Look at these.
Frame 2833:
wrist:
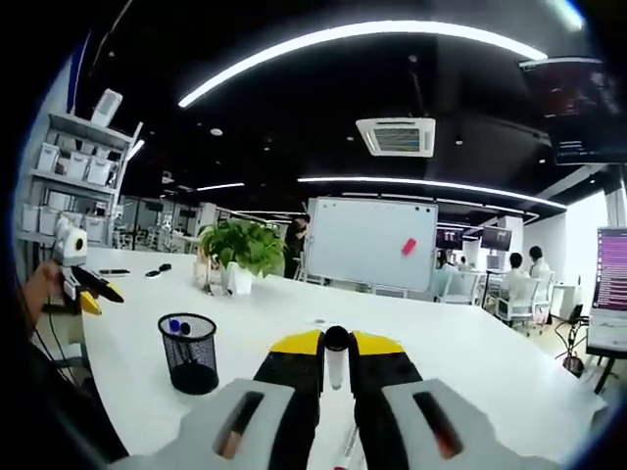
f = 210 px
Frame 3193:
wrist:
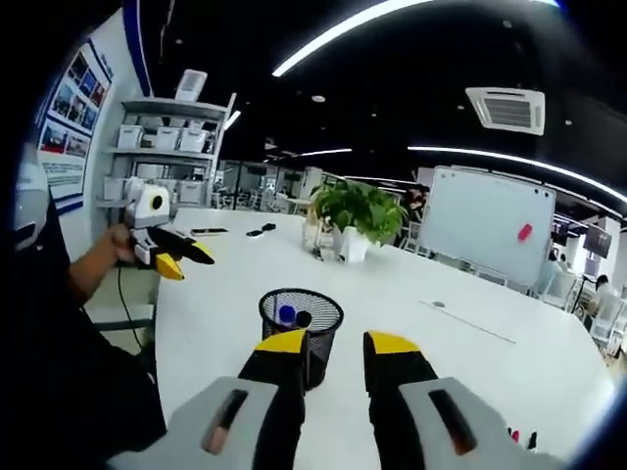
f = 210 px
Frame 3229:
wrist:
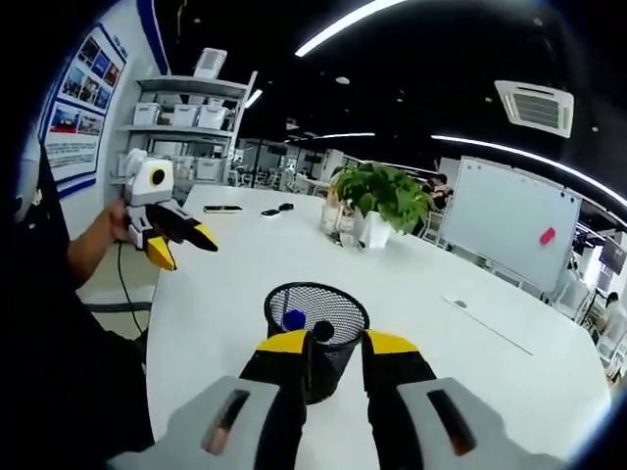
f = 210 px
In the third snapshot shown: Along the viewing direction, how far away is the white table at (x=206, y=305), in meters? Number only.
0.26
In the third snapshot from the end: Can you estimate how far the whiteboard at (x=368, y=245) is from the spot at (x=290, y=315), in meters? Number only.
0.92
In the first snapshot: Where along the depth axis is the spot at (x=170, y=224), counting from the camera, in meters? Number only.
4.55
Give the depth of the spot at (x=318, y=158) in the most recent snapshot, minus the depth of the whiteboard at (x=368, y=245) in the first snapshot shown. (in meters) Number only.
4.18
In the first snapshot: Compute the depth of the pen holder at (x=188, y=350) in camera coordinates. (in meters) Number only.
0.19
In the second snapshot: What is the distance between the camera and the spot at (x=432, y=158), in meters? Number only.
4.18
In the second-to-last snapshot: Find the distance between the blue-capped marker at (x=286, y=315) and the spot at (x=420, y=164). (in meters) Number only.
5.23
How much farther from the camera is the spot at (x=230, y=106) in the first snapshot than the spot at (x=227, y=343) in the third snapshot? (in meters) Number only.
2.02
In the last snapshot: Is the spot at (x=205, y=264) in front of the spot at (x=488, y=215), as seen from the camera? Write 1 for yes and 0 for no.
1
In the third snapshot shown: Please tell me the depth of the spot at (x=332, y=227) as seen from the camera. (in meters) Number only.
0.82
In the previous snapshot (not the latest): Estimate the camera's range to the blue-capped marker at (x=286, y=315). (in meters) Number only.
0.17
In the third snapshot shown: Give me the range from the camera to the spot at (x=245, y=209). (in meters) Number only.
0.88
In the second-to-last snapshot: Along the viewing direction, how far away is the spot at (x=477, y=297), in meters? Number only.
0.57
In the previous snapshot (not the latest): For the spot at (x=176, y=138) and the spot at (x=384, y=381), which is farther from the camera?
spot at (x=176, y=138)
